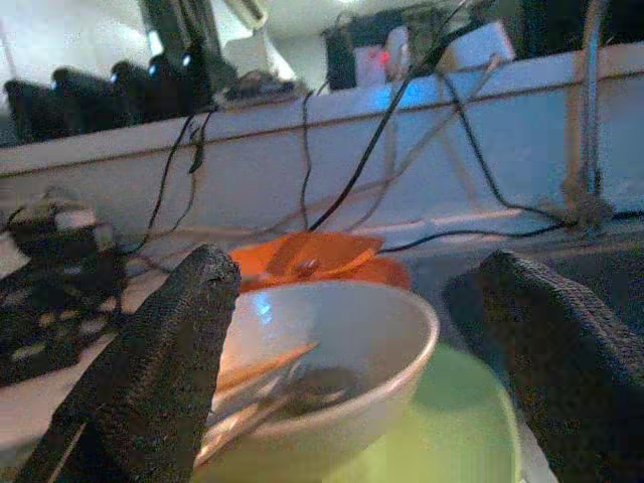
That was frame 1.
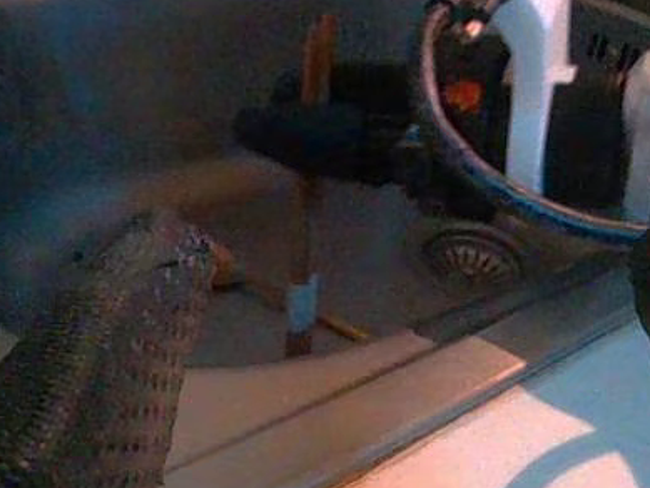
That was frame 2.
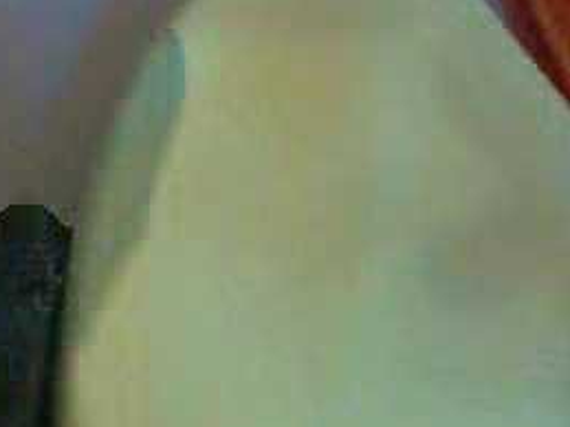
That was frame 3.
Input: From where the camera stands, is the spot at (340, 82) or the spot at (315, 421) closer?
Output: the spot at (315, 421)
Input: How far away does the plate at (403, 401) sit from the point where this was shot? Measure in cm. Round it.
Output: 14 centimeters
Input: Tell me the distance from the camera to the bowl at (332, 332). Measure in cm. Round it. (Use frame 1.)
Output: 28 centimeters
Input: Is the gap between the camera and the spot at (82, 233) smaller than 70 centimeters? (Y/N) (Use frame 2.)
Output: Y
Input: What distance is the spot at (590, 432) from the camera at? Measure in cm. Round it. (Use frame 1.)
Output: 6 centimeters
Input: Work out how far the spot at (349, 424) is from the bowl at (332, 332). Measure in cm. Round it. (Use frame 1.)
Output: 13 centimeters
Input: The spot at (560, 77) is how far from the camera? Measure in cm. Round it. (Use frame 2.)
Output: 19 centimeters
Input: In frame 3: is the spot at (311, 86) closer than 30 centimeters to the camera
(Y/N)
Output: Y
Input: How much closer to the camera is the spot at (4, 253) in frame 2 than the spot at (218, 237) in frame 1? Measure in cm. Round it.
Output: 19 centimeters
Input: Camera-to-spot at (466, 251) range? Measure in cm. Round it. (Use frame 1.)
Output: 56 centimeters
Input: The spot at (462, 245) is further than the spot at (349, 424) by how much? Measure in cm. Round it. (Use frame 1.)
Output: 43 centimeters
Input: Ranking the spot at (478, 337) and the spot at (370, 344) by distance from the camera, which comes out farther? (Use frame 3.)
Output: the spot at (478, 337)
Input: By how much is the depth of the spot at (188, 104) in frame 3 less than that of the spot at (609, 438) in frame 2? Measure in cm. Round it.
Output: 6 centimeters
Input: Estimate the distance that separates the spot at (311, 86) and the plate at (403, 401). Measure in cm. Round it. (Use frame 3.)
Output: 5 centimeters
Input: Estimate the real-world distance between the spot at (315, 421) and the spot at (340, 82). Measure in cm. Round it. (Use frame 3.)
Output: 6 centimeters
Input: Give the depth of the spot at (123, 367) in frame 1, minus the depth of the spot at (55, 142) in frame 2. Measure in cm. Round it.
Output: -40 centimeters
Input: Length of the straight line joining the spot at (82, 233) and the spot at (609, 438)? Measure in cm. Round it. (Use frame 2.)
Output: 40 centimeters
